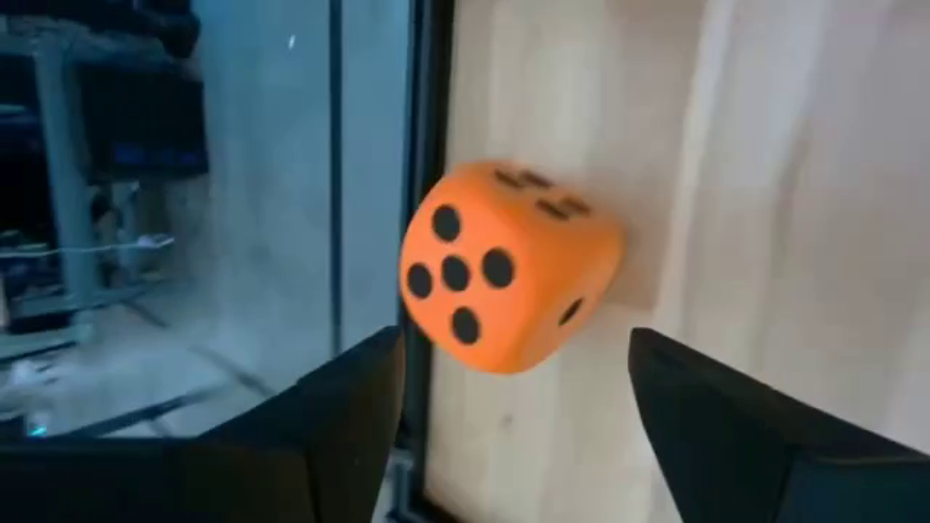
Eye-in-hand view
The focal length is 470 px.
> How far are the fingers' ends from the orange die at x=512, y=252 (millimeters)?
Something like 95 mm.
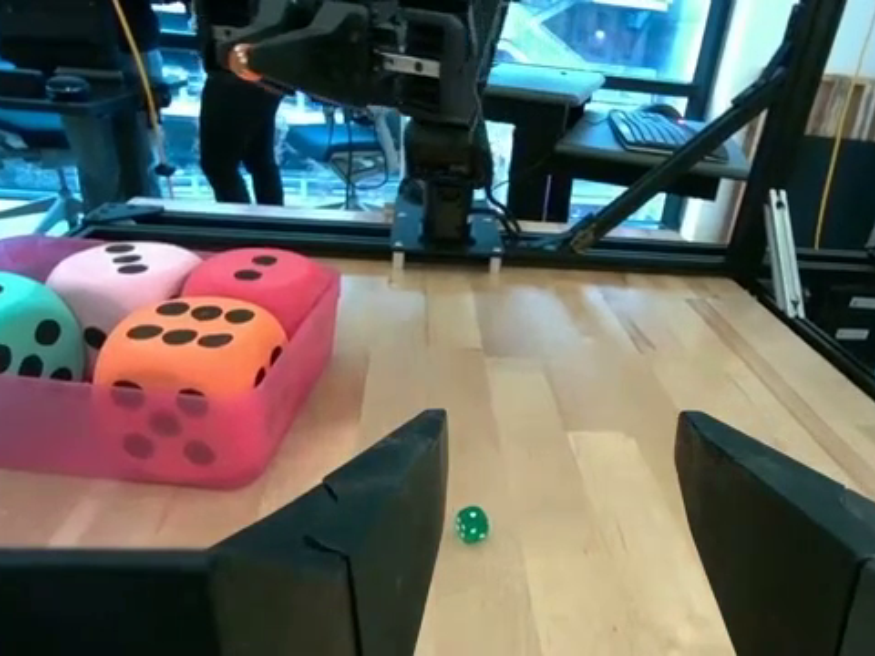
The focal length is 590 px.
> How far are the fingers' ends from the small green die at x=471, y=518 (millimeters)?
Something like 232 mm.
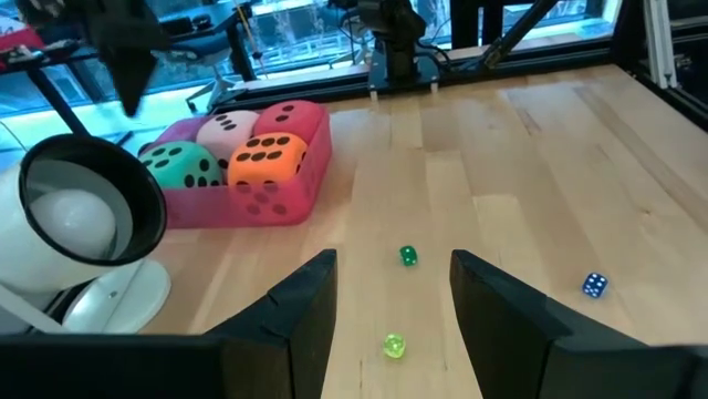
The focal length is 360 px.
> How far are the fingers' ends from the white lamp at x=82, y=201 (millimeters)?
Something like 288 mm.
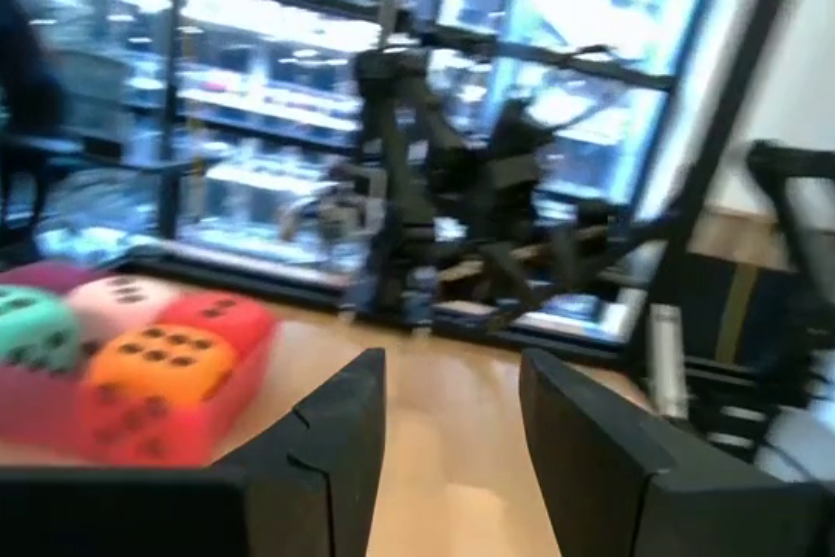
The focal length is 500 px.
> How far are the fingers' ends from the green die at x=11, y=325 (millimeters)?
Something like 384 mm.
